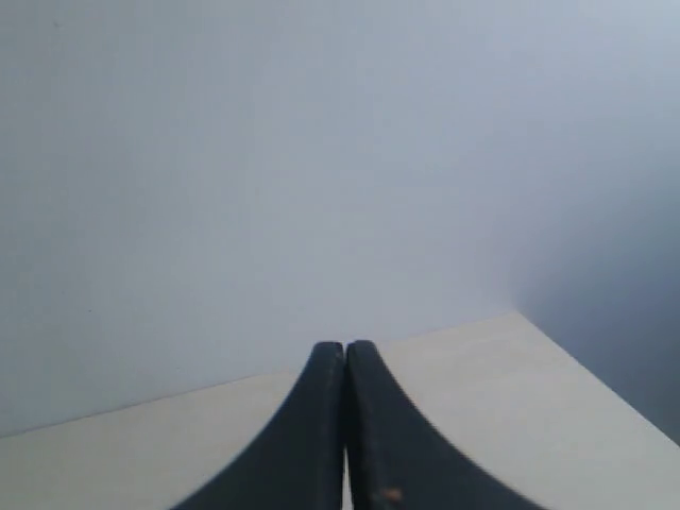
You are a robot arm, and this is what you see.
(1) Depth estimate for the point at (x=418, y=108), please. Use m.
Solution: 0.674 meters
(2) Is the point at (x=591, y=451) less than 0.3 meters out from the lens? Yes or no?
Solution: no
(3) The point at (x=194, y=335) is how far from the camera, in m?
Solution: 0.751 meters
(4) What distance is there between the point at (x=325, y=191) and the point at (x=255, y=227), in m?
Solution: 0.106 meters
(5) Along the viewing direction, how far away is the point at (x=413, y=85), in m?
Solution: 0.661 meters
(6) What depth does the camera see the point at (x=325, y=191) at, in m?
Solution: 0.697 meters
